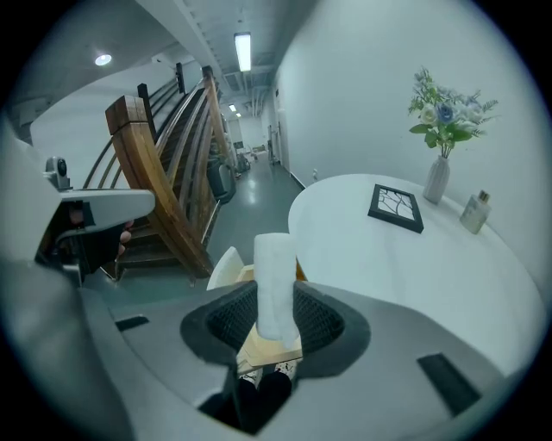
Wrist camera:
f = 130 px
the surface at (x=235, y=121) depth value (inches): 132.5
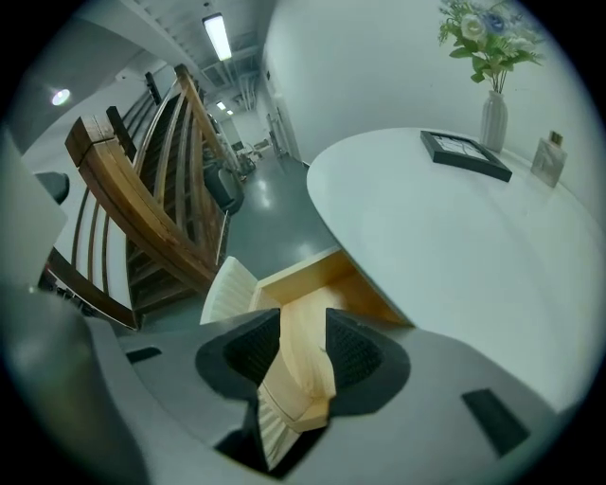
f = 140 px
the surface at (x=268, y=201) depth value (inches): 69.8
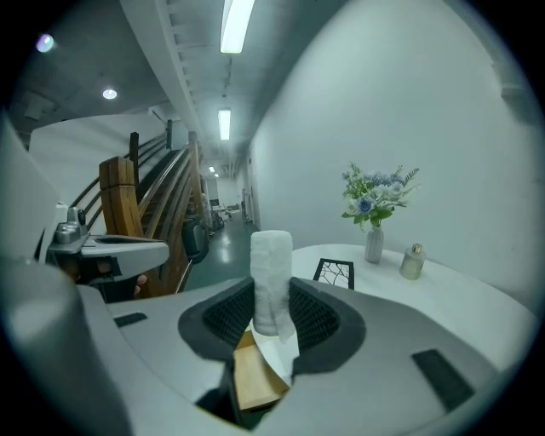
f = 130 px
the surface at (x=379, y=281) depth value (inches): 10.8
